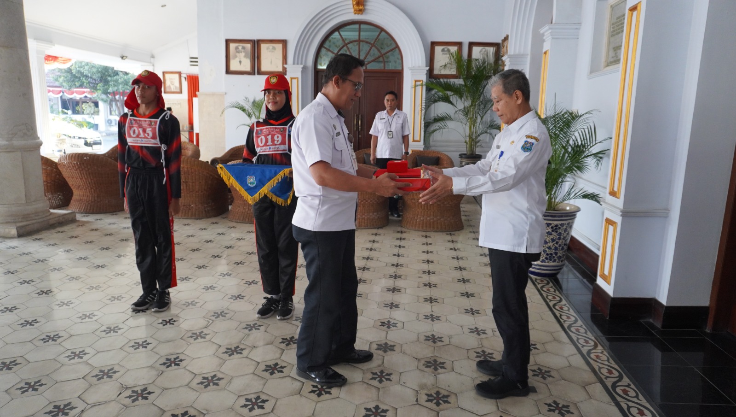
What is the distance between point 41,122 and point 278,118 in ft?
33.1

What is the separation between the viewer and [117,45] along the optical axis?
42.3 feet

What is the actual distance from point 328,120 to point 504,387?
149 centimetres

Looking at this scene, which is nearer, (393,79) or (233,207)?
(233,207)

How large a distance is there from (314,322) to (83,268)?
110 inches

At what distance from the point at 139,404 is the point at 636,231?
3004 millimetres

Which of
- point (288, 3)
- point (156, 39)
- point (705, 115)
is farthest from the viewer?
point (156, 39)

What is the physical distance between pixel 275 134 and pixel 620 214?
226 centimetres

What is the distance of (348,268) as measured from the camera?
2322 millimetres

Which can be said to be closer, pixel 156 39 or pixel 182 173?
pixel 182 173

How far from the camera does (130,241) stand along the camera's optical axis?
15.9 ft

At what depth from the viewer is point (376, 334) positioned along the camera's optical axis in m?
2.89

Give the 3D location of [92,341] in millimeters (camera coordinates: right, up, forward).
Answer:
(-1596, -771, 2734)

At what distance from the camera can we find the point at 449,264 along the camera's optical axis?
4332 mm

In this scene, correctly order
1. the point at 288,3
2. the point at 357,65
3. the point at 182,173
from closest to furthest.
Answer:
the point at 357,65, the point at 182,173, the point at 288,3

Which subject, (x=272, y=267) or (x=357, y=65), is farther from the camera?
(x=272, y=267)

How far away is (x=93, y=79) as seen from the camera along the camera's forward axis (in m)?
17.1

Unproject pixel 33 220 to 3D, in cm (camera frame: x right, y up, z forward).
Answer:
(-361, -13, 509)

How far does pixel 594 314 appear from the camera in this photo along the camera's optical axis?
328cm

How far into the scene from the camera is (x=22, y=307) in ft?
10.5

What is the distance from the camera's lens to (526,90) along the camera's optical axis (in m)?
2.11

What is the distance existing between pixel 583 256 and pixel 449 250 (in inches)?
49.9

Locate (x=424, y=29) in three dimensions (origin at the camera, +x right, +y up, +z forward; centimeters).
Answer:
(100, 319, 841)
